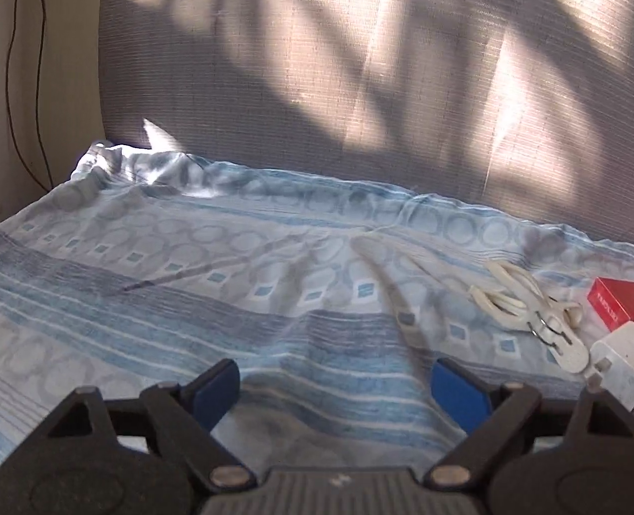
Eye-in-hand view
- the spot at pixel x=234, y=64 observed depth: 32.0 centimeters.
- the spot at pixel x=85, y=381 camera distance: 15.0 centimeters.
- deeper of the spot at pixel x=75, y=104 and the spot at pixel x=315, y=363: The spot at pixel x=75, y=104.
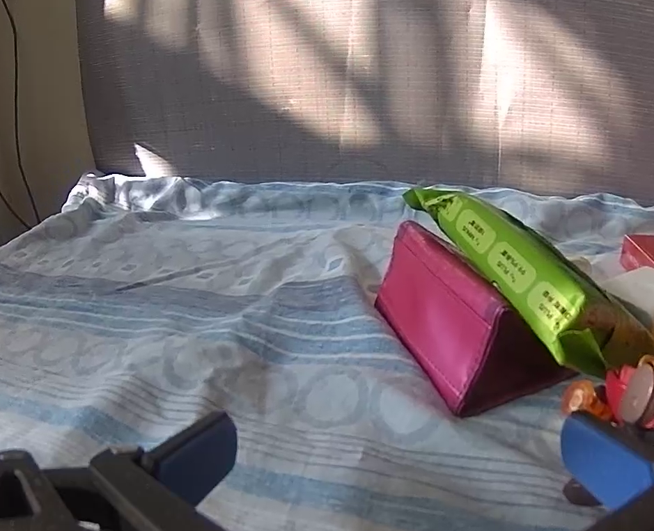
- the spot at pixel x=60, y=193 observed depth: 55.7 centimeters.
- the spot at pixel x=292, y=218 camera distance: 45.3 centimeters.
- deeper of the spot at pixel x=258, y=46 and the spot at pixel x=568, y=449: The spot at pixel x=258, y=46.
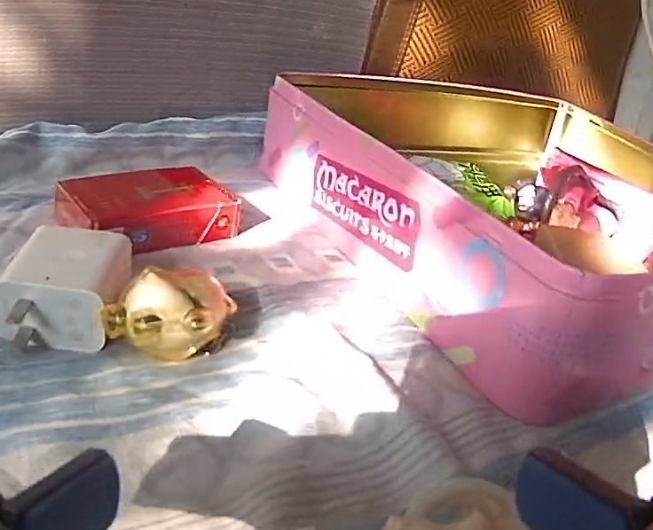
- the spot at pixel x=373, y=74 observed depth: 52.6 centimeters.
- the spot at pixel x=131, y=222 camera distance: 31.7 centimeters.
